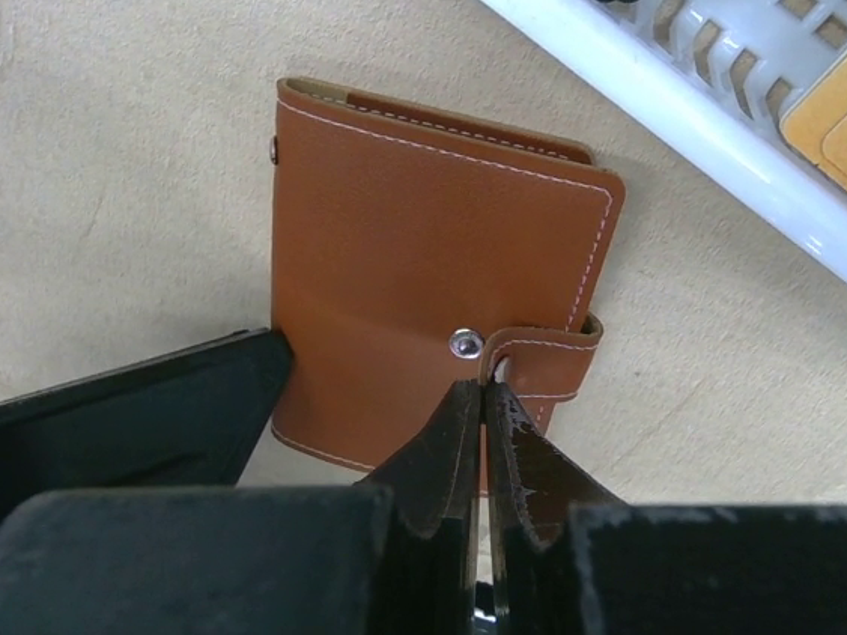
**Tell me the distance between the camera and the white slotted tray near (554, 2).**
9.6 centimeters

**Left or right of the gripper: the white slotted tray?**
right

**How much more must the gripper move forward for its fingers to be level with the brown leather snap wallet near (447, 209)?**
2.9 centimeters

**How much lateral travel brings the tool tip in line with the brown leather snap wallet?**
left 0.8 centimeters

